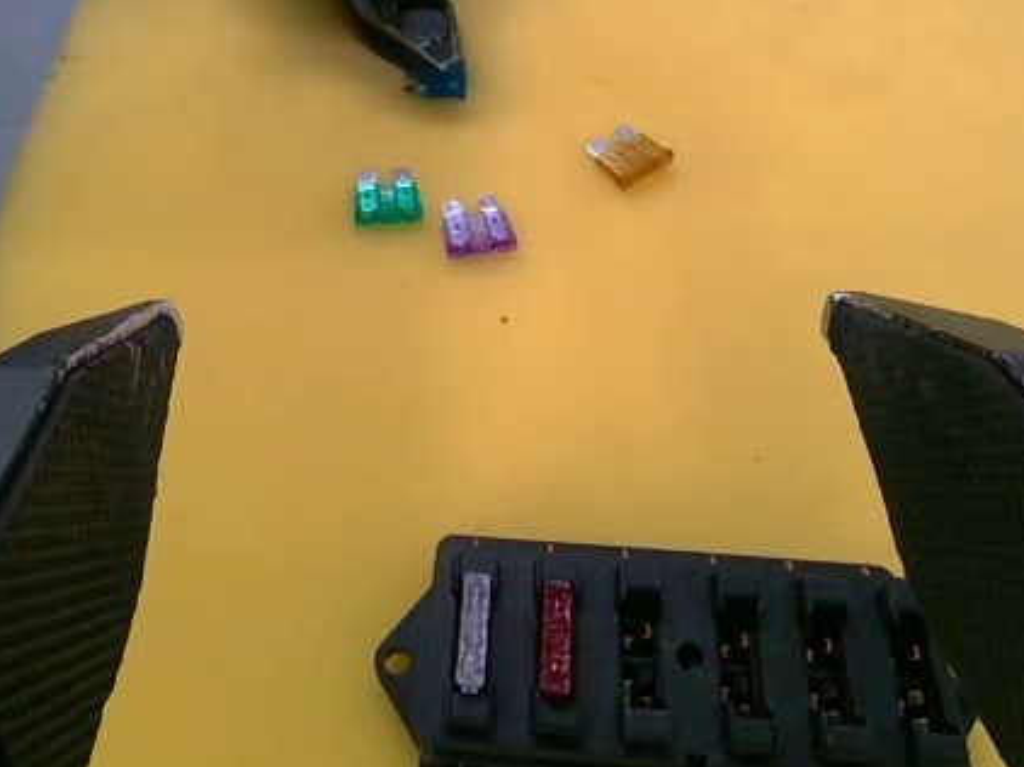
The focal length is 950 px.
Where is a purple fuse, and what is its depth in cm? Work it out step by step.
Pixel: (471, 236)
Edge pixels: (445, 230), (508, 222)
Span in the image = √((508 - 445)² + (230 - 222)²) = 64 px
True span ≈ 1.8 cm
Depth = focal length × true span / span in the image = 950 × 1.8 / 64 = 26.7 cm
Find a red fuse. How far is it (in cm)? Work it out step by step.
Pixel: (556, 595)
Edge pixels: (556, 581), (556, 702)
Span in the image = 702 - 581 = 121 px
True span ≈ 2.1 cm
Depth = focal length × true span / span in the image = 950 × 2.1 / 121 = 16.5 cm
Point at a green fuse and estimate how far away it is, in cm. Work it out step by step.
Pixel: (396, 202)
Edge pixels: (356, 198), (419, 194)
Span in the image = √((419 - 356)² + (198 - 194)²) = 63 px
True span ≈ 1.8 cm
Depth = focal length × true span / span in the image = 950 × 1.8 / 63 = 27.1 cm
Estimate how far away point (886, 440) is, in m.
0.09
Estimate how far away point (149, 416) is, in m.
0.10
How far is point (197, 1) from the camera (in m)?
0.34
